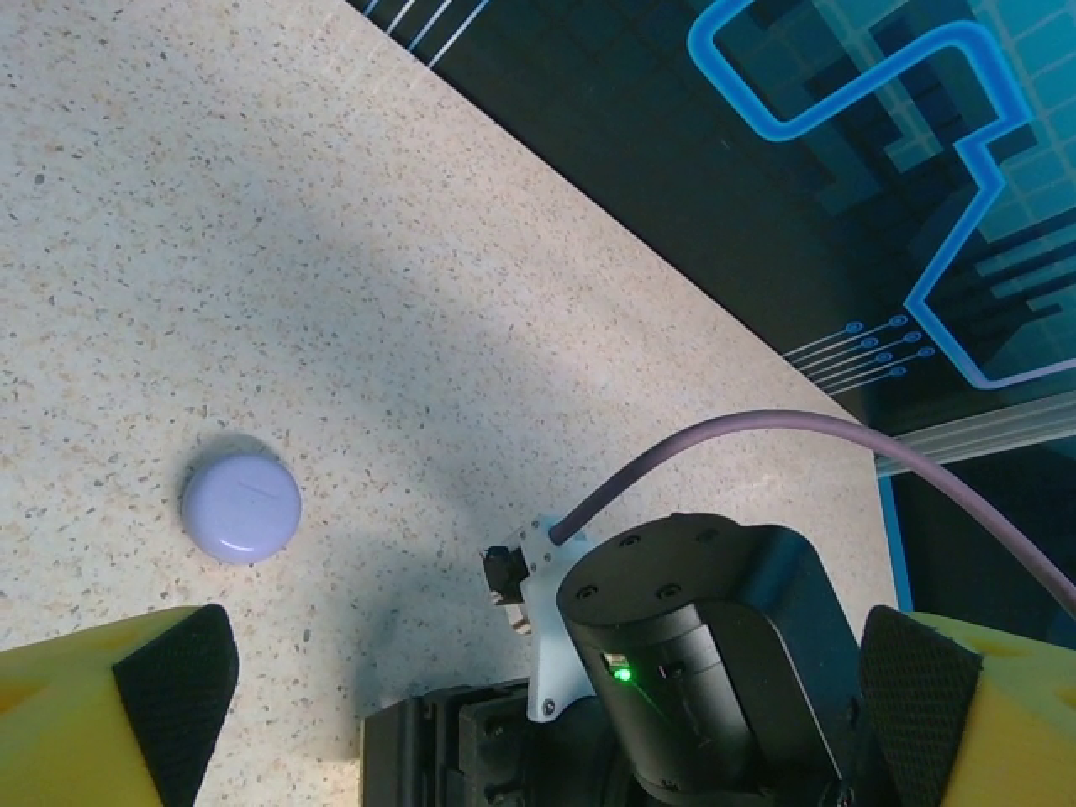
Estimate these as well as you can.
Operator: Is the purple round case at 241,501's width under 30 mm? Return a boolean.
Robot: false
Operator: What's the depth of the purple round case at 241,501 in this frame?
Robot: 27.8 cm
